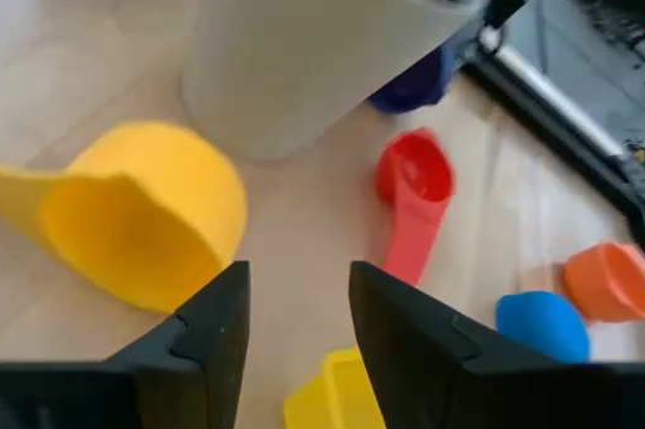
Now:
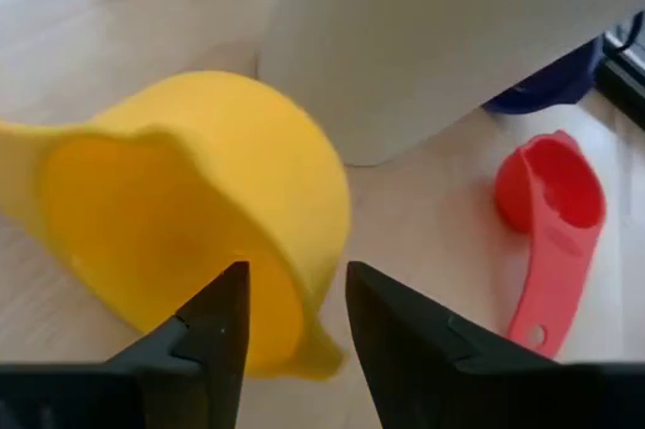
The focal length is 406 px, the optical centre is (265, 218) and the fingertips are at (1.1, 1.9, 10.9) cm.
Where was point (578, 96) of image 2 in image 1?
[436, 100]
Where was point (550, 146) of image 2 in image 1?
[412, 140]
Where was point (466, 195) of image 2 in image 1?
[353, 177]
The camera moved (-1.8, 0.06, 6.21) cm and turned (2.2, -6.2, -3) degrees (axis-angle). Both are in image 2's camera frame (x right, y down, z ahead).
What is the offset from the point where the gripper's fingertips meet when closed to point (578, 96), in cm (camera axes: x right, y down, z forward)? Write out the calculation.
In image 1: (436, 100)
Lens distortion: small
With the camera's turn undone = (436, 100) rotated by (-2.2, 6.2, 3) degrees = (494, 121)
Parallax in x = 494 − 578 = -84 px
Pixels from centre = 494 − 265 = 229 px
Depth = (focal length × move right − pixels from centre × move ahead) ÷ parallax = (406 × (-1.8) − 229 × 6.21) ÷ (-84) = (-730.8 − 1422.09) ÷ (-84) = -2152.89 ÷ (-84) = 25.6 cm
Right of the camera ≈ 20.0 cm
Down from the camera ≈ -7.8 cm
From the fingertips = (right, down, depth) − fingertips = (20.0, -7.8, 25.6) − (1.1, 1.9, 10.9) = (18.9, -9.7, 14.7) cm
Would the fingertips close on that exact spot? no
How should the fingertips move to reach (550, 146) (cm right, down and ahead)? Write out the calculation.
In image 1: (412, 140)
Lens distortion: small
With the camera's turn undone = (412, 140) rotated by (-2.2, 6.2, 3) degrees = (466, 162)
Parallax in x = 466 − 550 = -84 px
Pixels from centre = 466 − 265 = 201 px
Depth = (focal length × move right − pixels from centre × move ahead) ÷ parallax = (406 × (-1.8) − 201 × 6.21) ÷ (-84) = (-730.8 − 1248.21) ÷ (-84) = -1979.01 ÷ (-84) = 23.6 cm
Right of the camera ≈ 16.8 cm
Down from the camera ≈ -4.3 cm
From the fingertips = (right, down, depth) − fingertips = (16.8, -4.3, 23.6) − (1.1, 1.9, 10.9) = (15.7, -6.2, 12.7) cm
Would the fingertips close on that exact spot? no
